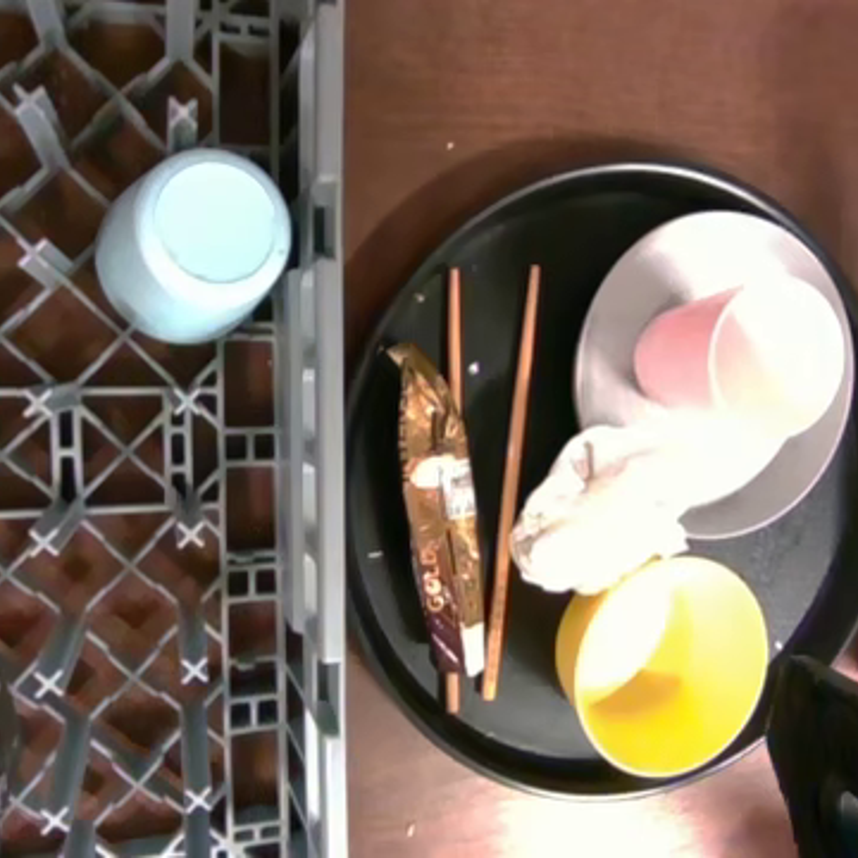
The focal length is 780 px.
Which of right or left would make the claim 'the pink cup at x=740, y=356 isn't on the gripper's ___' a lie, judging by the camera view? right
Cutting the print down the middle and keeping only the left piece, would you still have most of the pink cup at x=740, y=356? no
Sorting detections by x ascending, would the plate at x=713, y=251 come after or before an object sitting exactly at the image centre? after
